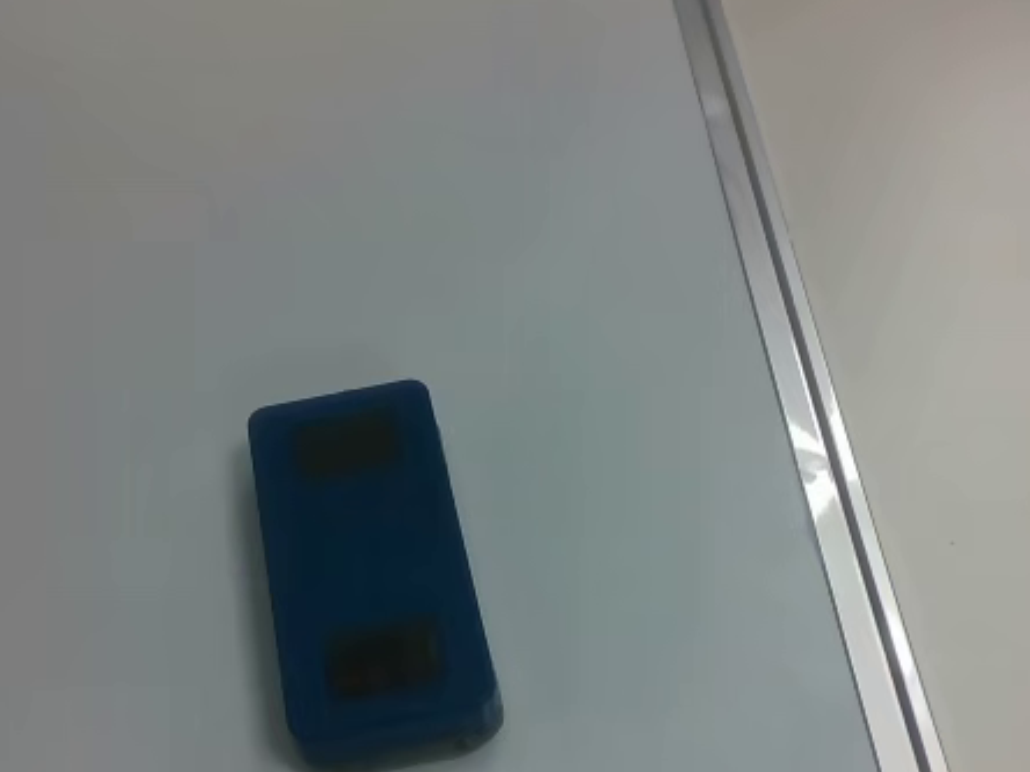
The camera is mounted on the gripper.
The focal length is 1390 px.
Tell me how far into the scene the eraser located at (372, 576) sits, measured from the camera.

About 38.5 cm from the camera.

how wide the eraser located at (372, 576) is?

5.6 cm, roughly.

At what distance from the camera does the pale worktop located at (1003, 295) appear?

46.3 cm from the camera.

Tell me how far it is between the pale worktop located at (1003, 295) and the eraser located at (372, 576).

It comes to 23.4 cm.

